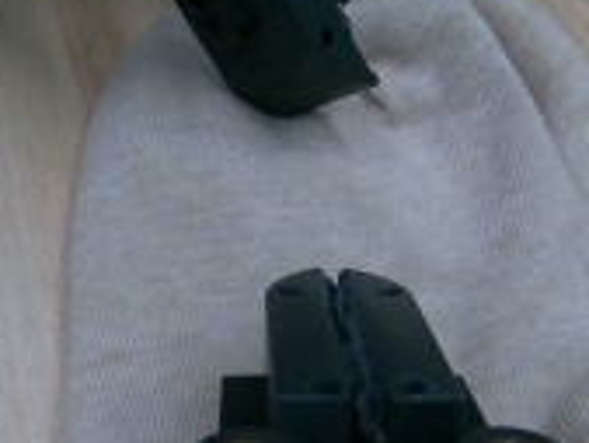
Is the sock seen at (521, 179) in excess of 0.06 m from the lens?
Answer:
yep
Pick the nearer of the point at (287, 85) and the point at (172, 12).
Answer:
point at (287, 85)
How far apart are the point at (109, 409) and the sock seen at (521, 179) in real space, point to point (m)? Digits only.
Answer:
0.071
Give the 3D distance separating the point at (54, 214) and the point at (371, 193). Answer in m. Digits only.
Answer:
0.054
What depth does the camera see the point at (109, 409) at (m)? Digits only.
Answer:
0.109
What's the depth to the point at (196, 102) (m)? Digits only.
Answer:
0.137
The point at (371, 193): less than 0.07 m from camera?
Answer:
nope
